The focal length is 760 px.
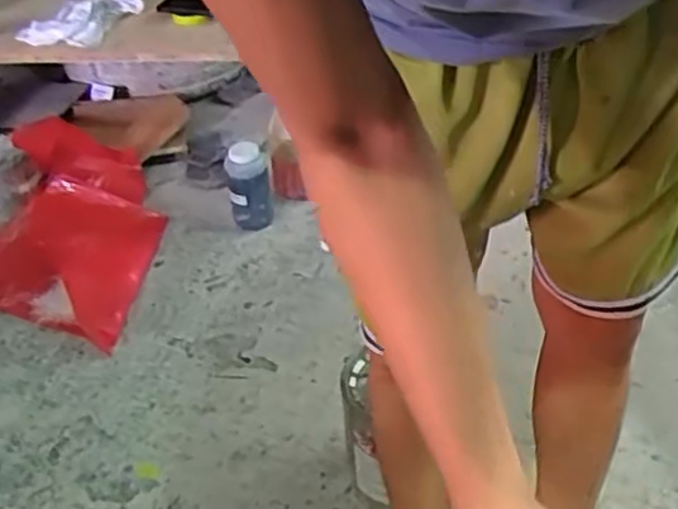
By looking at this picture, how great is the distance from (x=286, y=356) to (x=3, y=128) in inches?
51.96

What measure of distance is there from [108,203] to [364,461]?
3.146ft

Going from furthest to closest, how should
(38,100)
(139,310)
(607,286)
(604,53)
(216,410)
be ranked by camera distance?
(38,100) → (139,310) → (216,410) → (607,286) → (604,53)

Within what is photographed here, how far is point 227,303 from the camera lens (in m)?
1.488

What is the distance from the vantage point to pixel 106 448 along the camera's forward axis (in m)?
1.200

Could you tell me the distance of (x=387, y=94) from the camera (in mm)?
408

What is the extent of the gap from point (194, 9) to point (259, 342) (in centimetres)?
79.3

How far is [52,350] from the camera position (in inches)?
54.08

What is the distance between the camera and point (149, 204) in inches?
68.94

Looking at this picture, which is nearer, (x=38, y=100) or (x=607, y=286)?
(x=607, y=286)

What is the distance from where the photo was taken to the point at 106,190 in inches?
69.71

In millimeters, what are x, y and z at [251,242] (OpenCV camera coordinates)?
(-192, -26, 1651)

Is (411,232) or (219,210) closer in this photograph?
(411,232)

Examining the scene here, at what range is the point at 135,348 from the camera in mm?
1387

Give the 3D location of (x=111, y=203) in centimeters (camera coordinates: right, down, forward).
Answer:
(-51.9, -11.7, 172.5)

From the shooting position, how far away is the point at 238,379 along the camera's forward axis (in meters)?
1.330

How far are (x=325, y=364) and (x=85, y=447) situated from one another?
420 mm

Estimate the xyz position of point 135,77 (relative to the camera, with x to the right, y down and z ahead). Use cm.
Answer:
(-59.3, -51.5, 219.6)

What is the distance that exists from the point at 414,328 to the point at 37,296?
1245 mm

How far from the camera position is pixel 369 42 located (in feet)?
1.298

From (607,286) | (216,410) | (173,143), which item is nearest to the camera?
(607,286)

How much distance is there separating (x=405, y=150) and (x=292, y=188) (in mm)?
1370

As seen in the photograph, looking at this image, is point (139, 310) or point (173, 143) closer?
point (139, 310)
